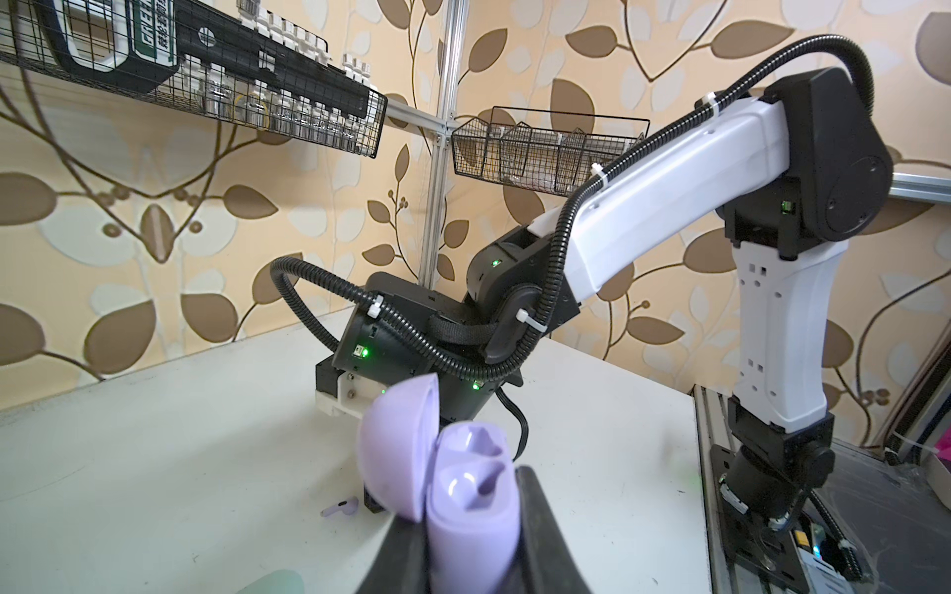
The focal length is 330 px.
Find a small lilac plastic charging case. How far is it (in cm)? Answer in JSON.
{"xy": [450, 473], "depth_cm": 7.3}
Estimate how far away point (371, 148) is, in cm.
52.8
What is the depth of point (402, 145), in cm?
80.5
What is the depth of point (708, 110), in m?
0.247
